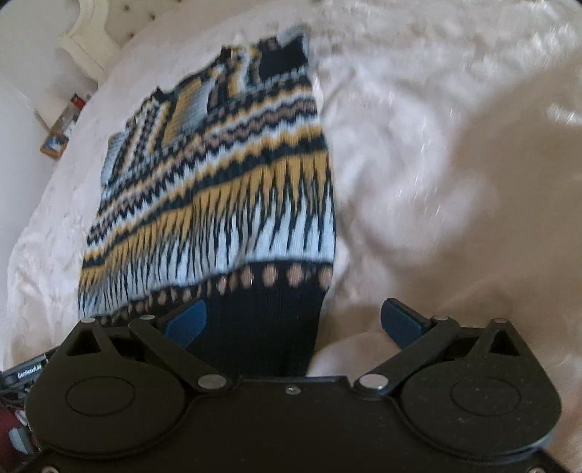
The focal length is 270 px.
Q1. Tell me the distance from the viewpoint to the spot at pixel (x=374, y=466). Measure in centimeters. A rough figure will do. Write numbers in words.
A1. three centimetres

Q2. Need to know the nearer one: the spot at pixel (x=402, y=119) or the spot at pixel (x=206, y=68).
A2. the spot at pixel (x=402, y=119)

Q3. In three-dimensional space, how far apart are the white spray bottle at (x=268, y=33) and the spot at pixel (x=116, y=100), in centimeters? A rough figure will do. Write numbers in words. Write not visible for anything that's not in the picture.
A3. not visible

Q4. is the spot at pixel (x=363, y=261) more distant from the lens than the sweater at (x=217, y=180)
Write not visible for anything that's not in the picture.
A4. no

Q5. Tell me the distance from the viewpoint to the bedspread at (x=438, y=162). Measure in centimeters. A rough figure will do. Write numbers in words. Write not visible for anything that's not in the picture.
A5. sixteen centimetres

